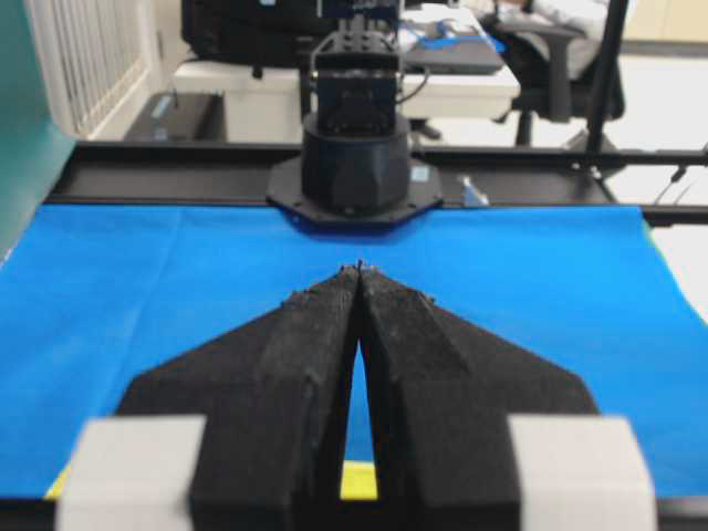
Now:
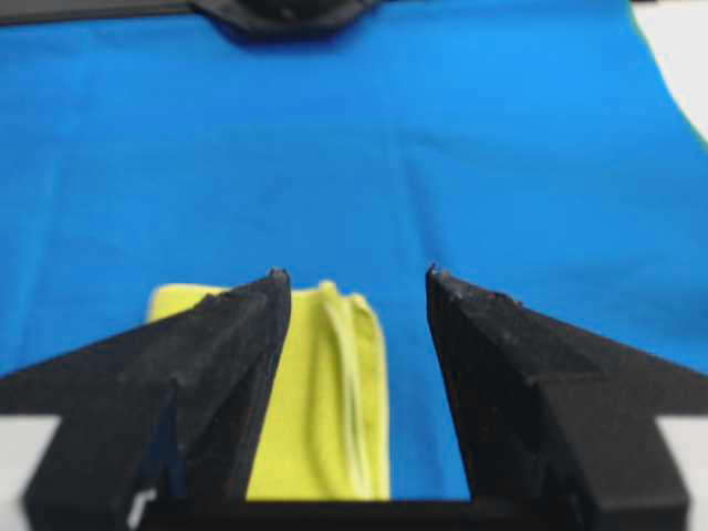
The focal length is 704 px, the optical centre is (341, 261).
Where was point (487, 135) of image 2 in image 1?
[521, 317]
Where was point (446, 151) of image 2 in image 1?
[484, 326]
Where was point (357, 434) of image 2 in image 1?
out of view
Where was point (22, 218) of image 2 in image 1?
[107, 351]
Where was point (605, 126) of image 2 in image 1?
[628, 317]
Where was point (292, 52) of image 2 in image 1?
[352, 241]
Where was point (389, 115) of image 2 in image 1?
[435, 295]
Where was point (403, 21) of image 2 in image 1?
[448, 225]
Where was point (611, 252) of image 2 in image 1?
[636, 420]
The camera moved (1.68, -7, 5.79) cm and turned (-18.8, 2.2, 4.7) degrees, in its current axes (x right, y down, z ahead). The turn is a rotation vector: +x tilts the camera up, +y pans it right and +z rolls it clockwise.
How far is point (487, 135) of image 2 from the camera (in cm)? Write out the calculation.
Match in image 1: (521, 317)
Lens distortion: small
With the camera's turn undone = (521, 317) rotated by (18.8, -2.2, -4.7) degrees = (492, 69)
Parallax in y = 69 - 135 = -66 px
Pixels from centre = 69 - 261 = -192 px
Depth = (focal length * move down - pixels from centre * move ahead) / parallax = (704 * (-7) - (-192) * 5.79) / (-66) = (-4928 - (-1111.68)) / (-66) = -3816.32 / (-66) = 57.8 cm
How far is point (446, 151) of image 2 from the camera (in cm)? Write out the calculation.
Match in image 1: (484, 326)
Lens distortion: small
With the camera's turn undone = (484, 326) rotated by (18.8, -2.2, -4.7) degrees = (455, 81)
Parallax in y = 81 - 151 = -70 px
Pixels from centre = 81 - 261 = -180 px
Depth = (focal length * move down - pixels from centre * move ahead) / parallax = (704 * (-7) - (-180) * 5.79) / (-70) = (-4928 - (-1042.2)) / (-70) = -3885.8 / (-70) = 55.5 cm
